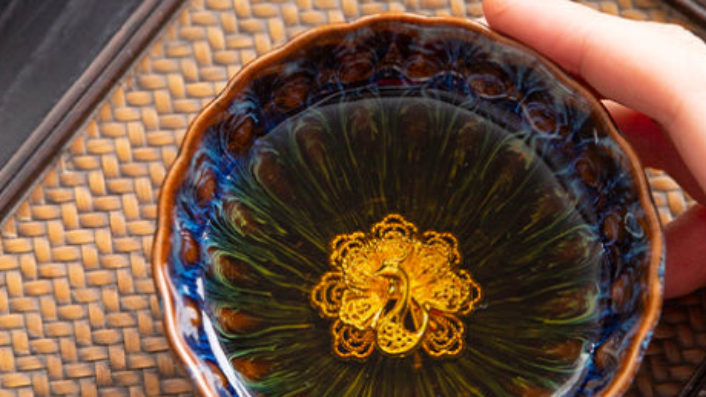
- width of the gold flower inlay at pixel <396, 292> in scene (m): 0.030
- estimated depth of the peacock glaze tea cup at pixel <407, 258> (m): 0.372
